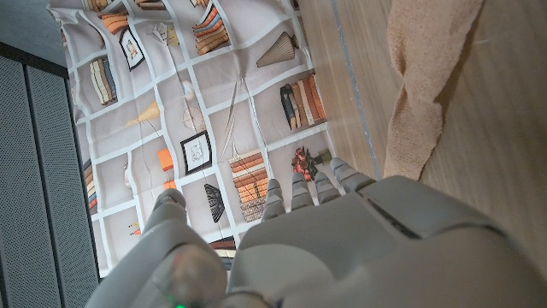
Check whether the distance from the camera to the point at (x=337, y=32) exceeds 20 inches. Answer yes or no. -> No.
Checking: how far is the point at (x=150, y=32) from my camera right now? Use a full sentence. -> The camera depth at the point at (x=150, y=32) is 24.5 inches.
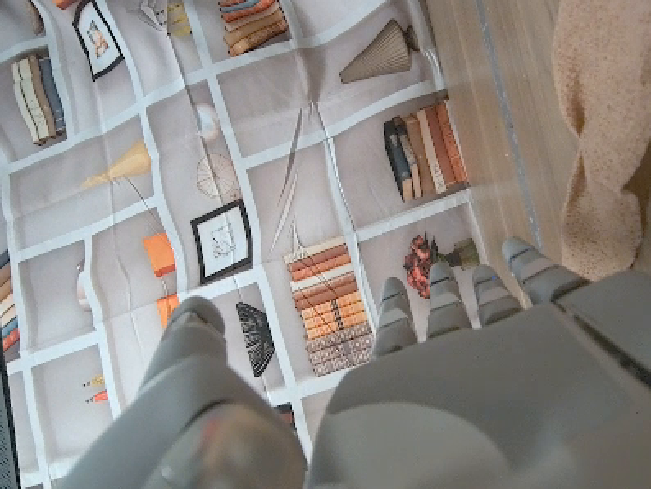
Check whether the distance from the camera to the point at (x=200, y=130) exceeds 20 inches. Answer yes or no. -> Yes.
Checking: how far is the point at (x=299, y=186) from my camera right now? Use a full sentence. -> The camera depth at the point at (x=299, y=186) is 24.2 inches.
